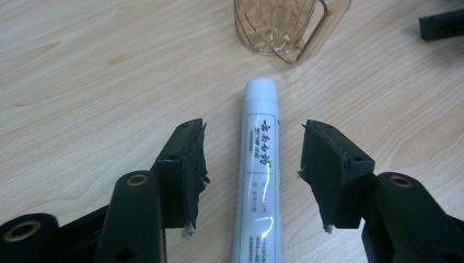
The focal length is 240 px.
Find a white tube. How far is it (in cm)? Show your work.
Position in the image: (258, 227)
Edge pixels: (240, 170), (279, 170)
Apparent span = 279 − 240 = 39 px
Actual span ≈ 2.8 cm
Distance from the camera = focal length × actual span ÷ apparent span = 240 × 2.8 ÷ 39 = 17.2 cm
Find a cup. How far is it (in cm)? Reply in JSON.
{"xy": [271, 20], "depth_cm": 19.5}
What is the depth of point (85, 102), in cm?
21.9
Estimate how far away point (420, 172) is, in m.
0.194
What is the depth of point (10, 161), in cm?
20.0
